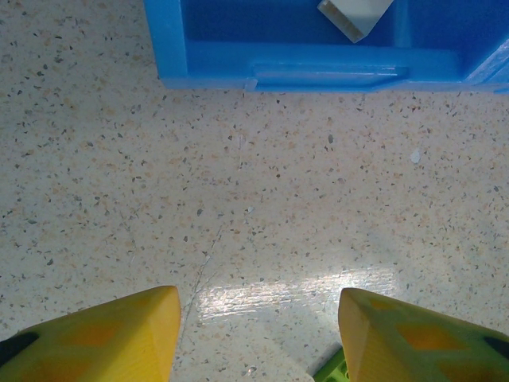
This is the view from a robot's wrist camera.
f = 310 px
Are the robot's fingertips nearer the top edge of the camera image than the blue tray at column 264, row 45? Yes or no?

No.

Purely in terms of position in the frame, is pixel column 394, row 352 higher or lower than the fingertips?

In the frame, pixel column 394, row 352 appears lower than the fingertips.

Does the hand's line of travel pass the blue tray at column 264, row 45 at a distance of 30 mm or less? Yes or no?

No.

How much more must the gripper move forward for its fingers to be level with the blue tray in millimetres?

Estimated 76 mm.

